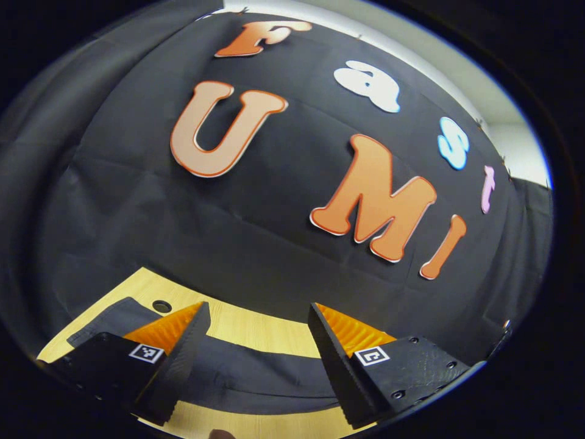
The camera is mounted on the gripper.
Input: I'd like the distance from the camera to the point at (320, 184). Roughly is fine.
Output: 51 cm
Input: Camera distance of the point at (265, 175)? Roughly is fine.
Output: 50 cm
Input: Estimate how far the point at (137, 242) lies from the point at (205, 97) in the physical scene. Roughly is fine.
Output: 60 cm
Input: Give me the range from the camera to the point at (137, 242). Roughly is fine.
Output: 52 cm
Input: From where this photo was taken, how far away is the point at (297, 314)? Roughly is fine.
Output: 66 cm
